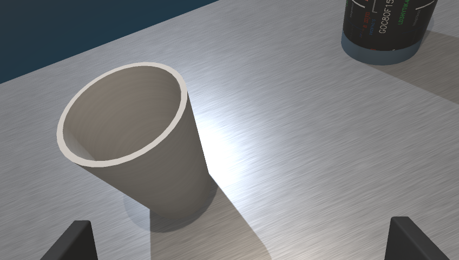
Which one's closer to the fingers, the spot at (222, 200) or the spot at (236, 90)? Reply in plain English.
Answer:
That would be the spot at (222, 200).
Which one's closer to the fingers, the spot at (436, 8) or the cup? Reply in plain English.
Answer:
That would be the cup.
